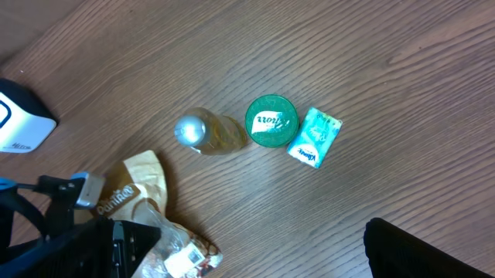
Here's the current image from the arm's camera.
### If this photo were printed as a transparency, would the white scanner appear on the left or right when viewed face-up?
left

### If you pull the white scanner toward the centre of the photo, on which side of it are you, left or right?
right

